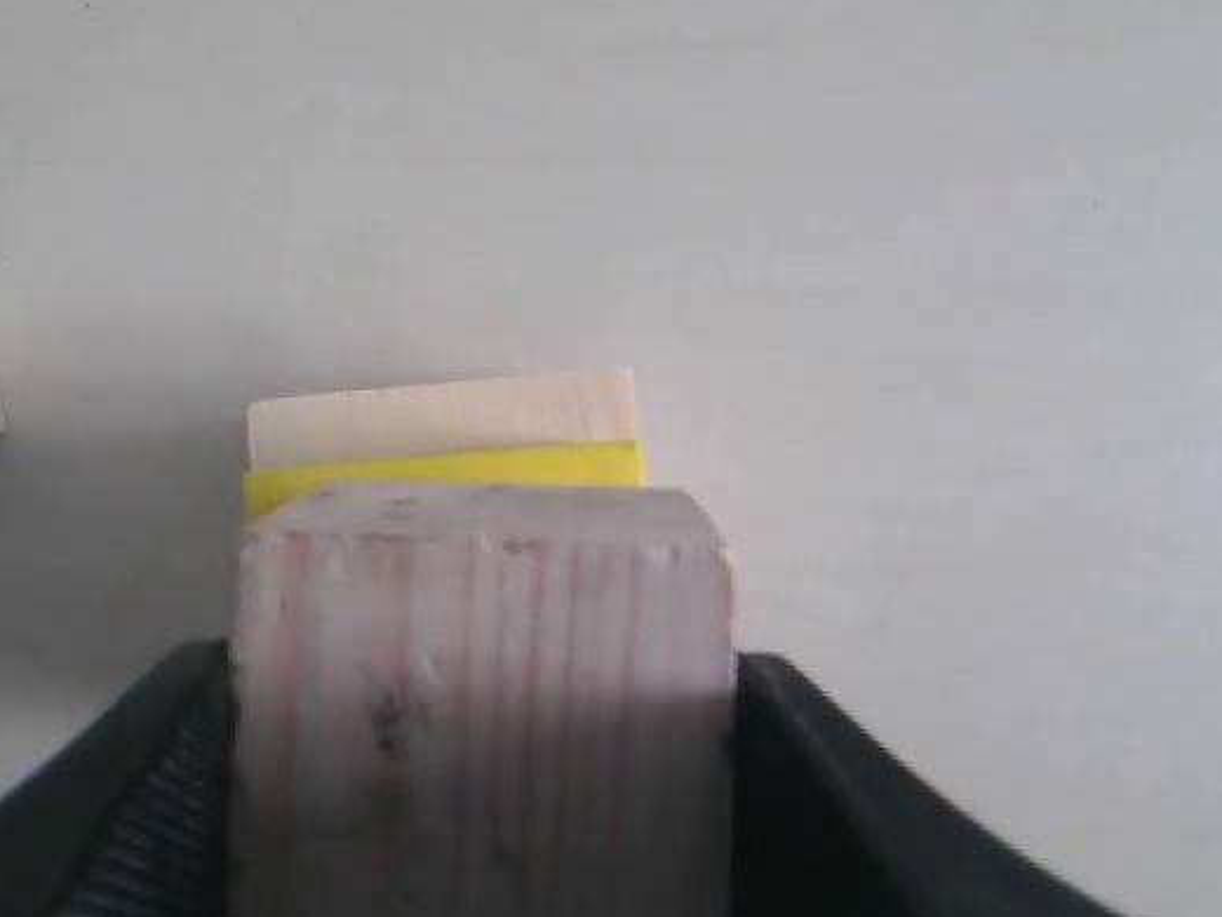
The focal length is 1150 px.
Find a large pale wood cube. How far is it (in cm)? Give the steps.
Position in the image: (487, 671)
Edge pixels: (236, 759), (727, 767)
Apparent span = √((727 − 236)² + (767 − 759)²) = 491 px
Physical span ≈ 4.4 cm
Depth = focal length × physical span / apparent span = 1150 × 4.4 / 491 = 10.3 cm
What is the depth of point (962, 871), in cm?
7.8
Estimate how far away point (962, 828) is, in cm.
8.5
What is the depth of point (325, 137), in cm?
30.7
